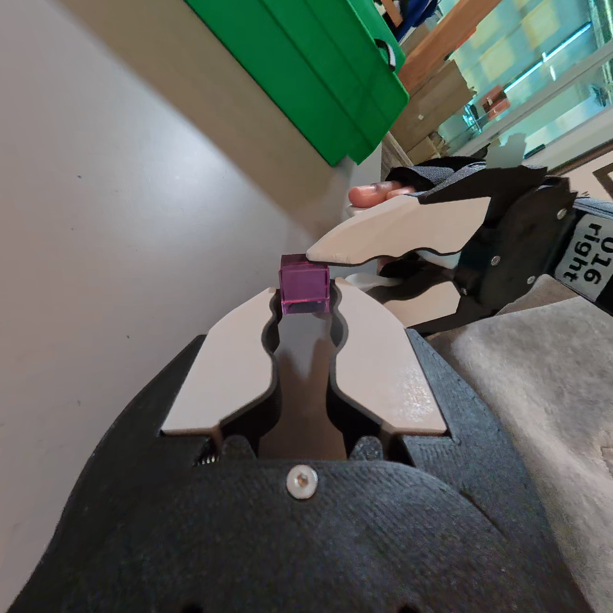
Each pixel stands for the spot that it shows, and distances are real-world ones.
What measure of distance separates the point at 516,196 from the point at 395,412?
135mm

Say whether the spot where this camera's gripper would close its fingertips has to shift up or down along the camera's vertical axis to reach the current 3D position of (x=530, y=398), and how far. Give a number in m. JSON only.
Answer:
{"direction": "down", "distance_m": 0.079}

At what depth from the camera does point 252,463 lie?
2.07 inches

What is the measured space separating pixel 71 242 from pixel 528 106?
4.236m

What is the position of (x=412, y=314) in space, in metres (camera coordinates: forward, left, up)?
(0.153, -0.063, -0.005)

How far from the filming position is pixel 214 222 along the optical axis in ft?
0.555

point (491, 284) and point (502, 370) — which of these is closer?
point (491, 284)

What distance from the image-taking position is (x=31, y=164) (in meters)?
0.114

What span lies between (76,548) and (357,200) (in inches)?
6.60

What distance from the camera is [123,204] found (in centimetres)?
13.4

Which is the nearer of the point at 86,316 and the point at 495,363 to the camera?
the point at 86,316

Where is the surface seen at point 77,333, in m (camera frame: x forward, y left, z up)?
(0.104, 0.093, -0.011)

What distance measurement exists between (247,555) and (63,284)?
0.401ft

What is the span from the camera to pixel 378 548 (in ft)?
0.137

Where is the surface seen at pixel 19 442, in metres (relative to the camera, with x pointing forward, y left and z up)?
(0.084, 0.094, -0.045)

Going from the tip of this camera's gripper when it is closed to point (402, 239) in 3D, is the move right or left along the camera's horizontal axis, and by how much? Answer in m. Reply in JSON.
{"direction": "right", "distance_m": 0.048}

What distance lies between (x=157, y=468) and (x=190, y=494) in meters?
0.013

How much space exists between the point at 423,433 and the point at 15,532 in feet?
0.404

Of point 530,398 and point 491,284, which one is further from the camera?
point 530,398

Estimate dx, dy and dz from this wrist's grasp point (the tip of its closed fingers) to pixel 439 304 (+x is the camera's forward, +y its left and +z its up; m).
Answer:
(0.011, -0.082, -0.008)

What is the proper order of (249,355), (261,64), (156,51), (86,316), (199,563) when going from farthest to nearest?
(261,64) → (156,51) → (86,316) → (249,355) → (199,563)

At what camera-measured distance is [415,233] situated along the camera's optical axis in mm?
124

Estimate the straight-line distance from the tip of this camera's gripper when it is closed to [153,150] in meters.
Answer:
0.127

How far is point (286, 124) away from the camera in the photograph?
283 millimetres

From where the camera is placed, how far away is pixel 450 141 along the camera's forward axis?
157.44 inches

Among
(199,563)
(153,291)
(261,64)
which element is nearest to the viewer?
(199,563)

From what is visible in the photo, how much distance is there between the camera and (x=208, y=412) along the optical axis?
0.219 ft
